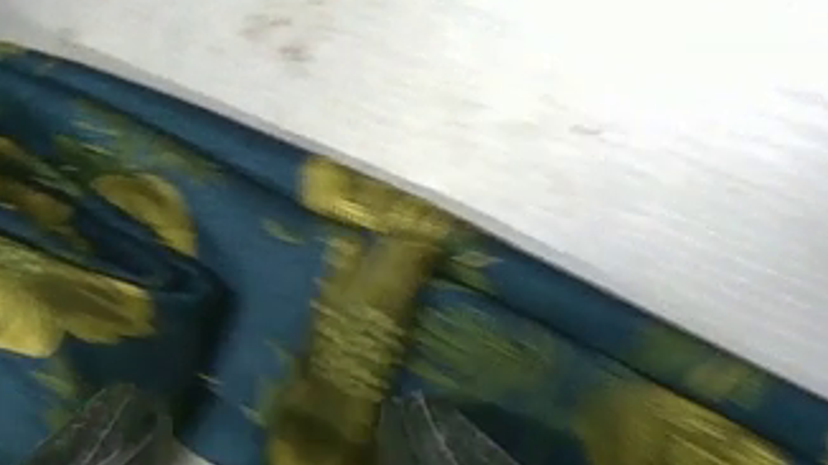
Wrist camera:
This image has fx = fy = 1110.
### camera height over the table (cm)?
15.0 cm

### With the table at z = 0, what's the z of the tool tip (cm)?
2.8 cm

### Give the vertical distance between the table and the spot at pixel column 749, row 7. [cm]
0.0 cm

